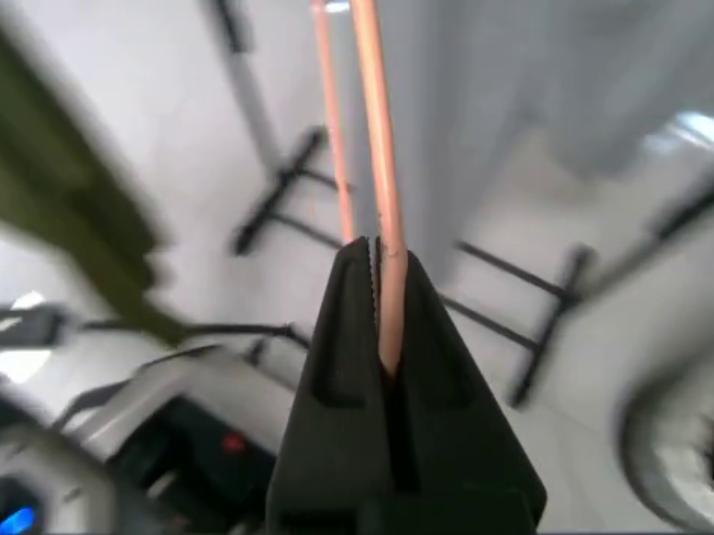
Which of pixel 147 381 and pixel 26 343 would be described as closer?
pixel 147 381

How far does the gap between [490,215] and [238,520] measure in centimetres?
85.2

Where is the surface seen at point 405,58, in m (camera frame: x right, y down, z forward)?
(0.046, -0.201, 0.475)

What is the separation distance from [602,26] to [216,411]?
766mm

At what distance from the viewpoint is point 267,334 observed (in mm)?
1119

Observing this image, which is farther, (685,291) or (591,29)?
(685,291)

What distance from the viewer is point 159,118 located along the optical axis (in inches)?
53.49

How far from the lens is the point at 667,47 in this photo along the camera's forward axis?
1.818 feet

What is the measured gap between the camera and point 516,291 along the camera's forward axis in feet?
3.707

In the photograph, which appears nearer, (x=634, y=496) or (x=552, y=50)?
(x=552, y=50)

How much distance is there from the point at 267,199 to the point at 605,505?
98.8cm

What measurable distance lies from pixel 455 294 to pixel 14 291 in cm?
107.5

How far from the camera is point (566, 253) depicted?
115.6cm

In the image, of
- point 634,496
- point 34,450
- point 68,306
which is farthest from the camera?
point 68,306

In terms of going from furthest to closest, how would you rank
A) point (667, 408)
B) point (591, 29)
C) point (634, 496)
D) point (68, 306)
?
point (68, 306) > point (634, 496) > point (667, 408) > point (591, 29)

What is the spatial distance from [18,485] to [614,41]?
688 mm

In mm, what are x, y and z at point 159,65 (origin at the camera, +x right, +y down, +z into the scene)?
(-587, -601, 1428)

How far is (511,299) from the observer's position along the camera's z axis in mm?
1126

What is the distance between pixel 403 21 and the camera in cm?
43.8

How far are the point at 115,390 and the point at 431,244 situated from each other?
0.604 m

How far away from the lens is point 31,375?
1.084 m

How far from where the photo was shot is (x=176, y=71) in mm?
1415

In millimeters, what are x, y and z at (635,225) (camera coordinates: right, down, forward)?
(652, -99, 1175)
